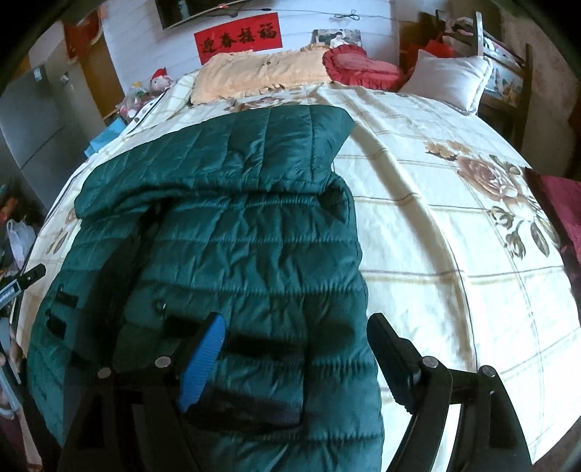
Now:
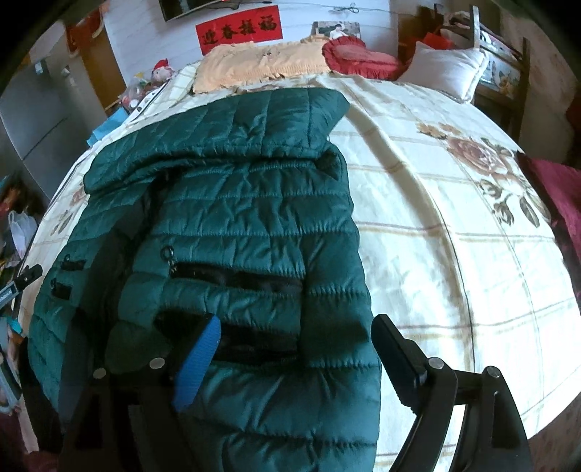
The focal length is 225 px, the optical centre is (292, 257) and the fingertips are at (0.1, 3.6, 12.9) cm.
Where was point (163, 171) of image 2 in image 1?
[154, 202]
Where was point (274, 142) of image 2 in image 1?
[273, 176]
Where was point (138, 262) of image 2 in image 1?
[130, 311]
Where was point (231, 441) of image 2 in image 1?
out of view
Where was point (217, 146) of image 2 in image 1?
[210, 179]
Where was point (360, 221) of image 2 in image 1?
[368, 269]
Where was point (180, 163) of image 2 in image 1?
[171, 193]
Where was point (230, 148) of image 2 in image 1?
[223, 181]
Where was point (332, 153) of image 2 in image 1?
[338, 188]
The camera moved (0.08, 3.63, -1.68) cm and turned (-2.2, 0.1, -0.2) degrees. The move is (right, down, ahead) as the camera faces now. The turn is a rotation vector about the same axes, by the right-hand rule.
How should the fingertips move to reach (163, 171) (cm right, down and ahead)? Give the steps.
In image 1: (154, 202)
Lens distortion: too large to triangulate
Depth by eye ≈ 24.2 cm
Right of the camera ≈ -16.8 cm
Down from the camera ≈ -11.2 cm
From the fingertips = (right, down, depth) - fingertips = (-16.8, -11.2, 24.2) - (0.1, 3.6, 12.9) = (-16.9, -14.8, 11.3) cm
Between the fingers? no
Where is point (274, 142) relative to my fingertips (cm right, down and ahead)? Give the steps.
In image 1: (273, 176)
Lens distortion: too large to triangulate
Depth by eye ≈ 21.0 cm
Right of the camera ≈ -1.9 cm
Down from the camera ≈ -11.9 cm
From the fingertips = (right, down, depth) - fingertips = (-1.9, -11.9, 21.0) - (0.1, 3.6, 12.9) = (-2.0, -15.5, 8.1) cm
Between the fingers? no
